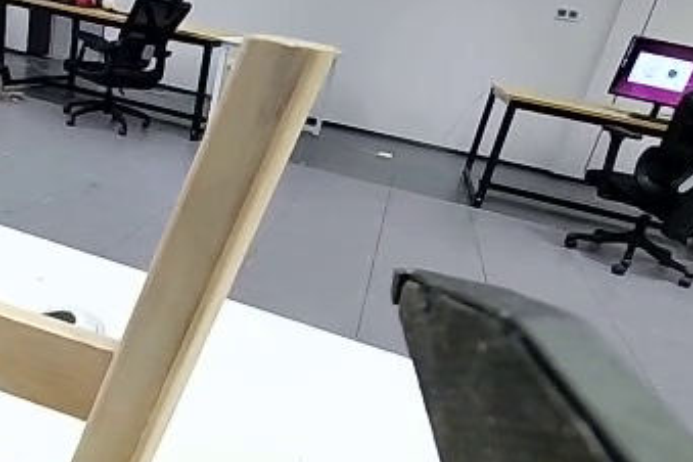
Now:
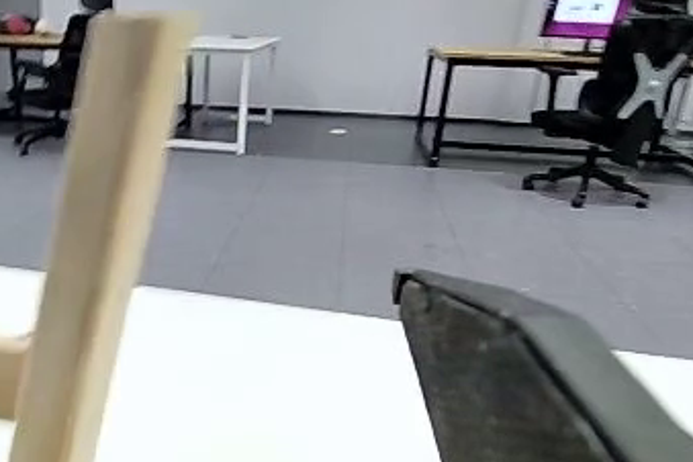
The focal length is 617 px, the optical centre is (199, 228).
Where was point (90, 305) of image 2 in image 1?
[190, 317]
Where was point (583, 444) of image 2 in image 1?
on the gripper
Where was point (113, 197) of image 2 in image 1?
[237, 213]
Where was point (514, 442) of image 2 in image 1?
on the gripper
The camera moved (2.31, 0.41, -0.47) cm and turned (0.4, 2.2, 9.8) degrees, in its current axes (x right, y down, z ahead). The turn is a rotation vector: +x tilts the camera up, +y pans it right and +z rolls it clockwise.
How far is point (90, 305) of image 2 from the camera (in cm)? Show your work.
Match in image 1: (190, 317)
Lens distortion: small
Corrected for the turn = (190, 317) rotated by (-0.4, -2.2, -9.8) degrees = (182, 324)
Parallax in x = 182 - 90 = 92 px
Pixels from centre = 182 - 199 = -17 px
Depth = (focal length · move right - pixels from centre · move ahead) / parallax = (617 · 2.31 - (-17) · (-0.47)) / 92 = (1425.27 - 7.99) / 92 = 1417.28 / 92 = 15.4 cm
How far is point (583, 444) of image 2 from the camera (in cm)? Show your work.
Match in image 1: it moves with the camera, so can't triangulate
Depth ≈ 5.8 cm
